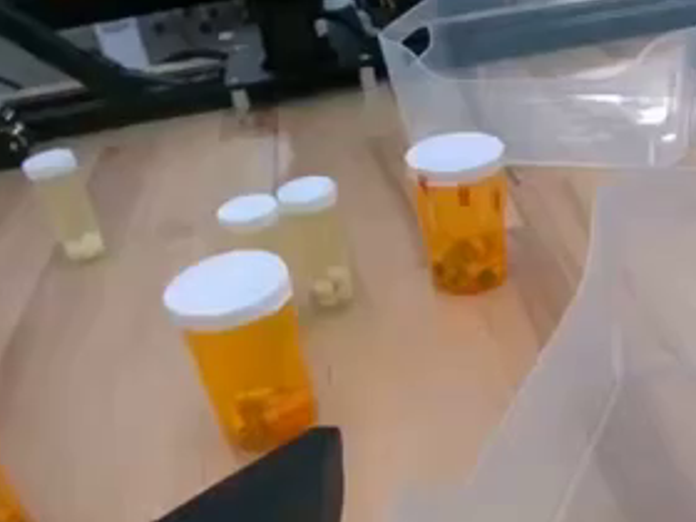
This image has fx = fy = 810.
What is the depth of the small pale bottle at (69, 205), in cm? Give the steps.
Physical size: about 6.4 cm
Edges: (43, 153), (95, 257)
Size in pixels = sqrt((95 - 43)^2 + (257 - 153)^2) = 116 px
Distance from the camera = focal length * physical size / size in pixels = 810 * 6.4 / 116 = 44.7 cm
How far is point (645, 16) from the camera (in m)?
0.624
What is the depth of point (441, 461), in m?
0.296
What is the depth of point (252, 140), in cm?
60.4
